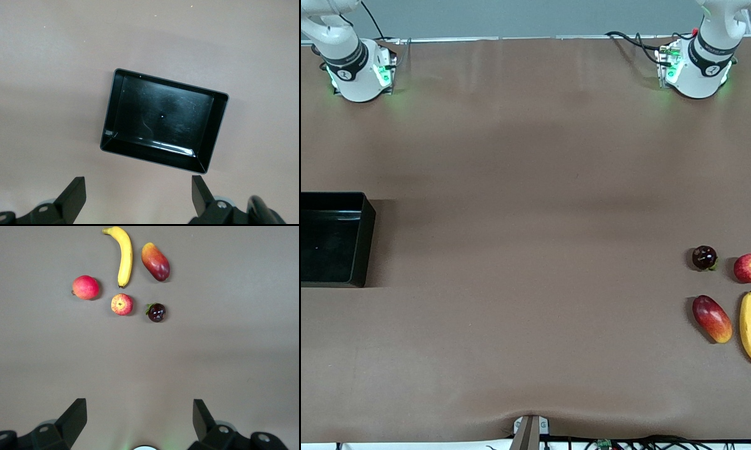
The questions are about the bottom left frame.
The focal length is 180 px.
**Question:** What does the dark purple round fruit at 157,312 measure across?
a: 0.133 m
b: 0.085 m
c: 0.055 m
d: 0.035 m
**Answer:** c

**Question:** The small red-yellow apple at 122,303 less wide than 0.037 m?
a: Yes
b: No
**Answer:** b

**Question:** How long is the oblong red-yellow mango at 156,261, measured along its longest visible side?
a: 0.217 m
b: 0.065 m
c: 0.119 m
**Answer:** c

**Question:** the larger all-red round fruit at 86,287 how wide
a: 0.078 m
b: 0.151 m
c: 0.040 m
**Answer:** a

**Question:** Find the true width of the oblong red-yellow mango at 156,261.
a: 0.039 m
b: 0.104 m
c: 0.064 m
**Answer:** c

